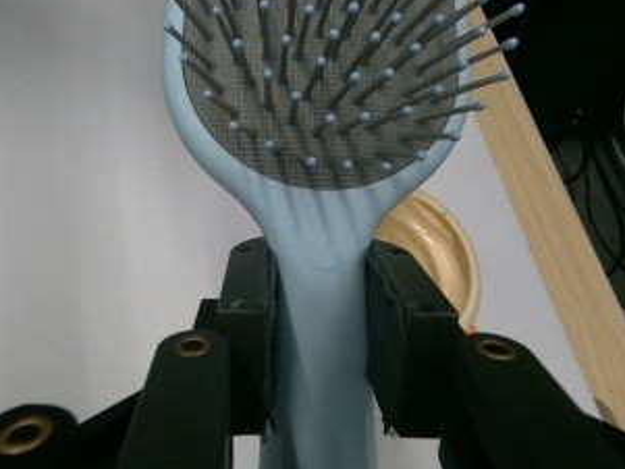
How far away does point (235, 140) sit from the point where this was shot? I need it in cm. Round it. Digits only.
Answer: 9
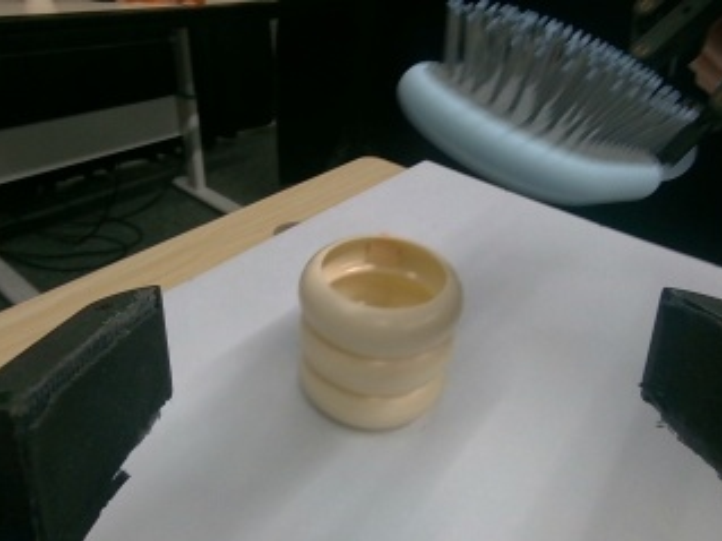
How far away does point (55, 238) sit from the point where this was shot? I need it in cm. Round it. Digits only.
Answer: 164
